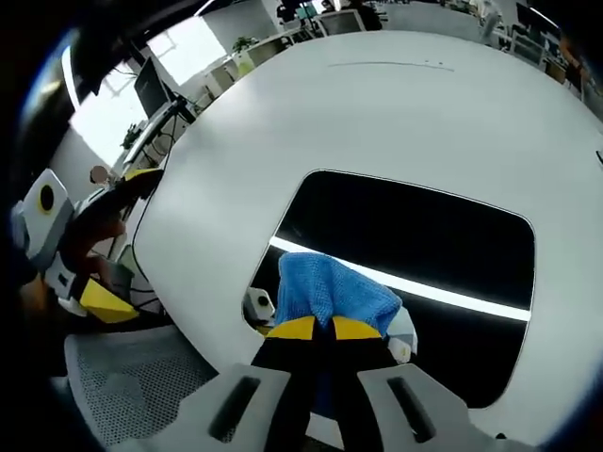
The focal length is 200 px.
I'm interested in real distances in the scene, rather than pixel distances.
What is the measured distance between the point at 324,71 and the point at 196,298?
0.509m

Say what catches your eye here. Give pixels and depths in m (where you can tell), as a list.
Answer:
- mirror [415, 231]
- blue cloth [325, 290]: 0.112 m

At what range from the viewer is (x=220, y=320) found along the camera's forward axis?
16.2 cm

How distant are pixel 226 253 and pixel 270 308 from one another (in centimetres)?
8.2

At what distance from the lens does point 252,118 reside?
333mm

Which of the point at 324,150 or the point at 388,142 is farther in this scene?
the point at 324,150

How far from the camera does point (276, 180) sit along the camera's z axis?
0.713 ft

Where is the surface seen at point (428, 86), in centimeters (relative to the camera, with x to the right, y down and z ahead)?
(19.5, -23.8, 22.3)

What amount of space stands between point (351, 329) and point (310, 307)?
3.1 centimetres

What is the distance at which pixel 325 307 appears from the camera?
0.106 metres

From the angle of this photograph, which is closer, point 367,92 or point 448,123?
point 448,123

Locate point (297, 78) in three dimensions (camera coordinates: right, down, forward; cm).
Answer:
(-3.4, -36.6, 38.2)

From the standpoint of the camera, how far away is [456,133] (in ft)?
0.543

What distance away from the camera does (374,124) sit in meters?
0.210

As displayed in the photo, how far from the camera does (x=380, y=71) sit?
0.945 ft

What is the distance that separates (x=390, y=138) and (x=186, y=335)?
1.055 feet

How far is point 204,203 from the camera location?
253mm

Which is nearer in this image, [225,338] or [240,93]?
[225,338]
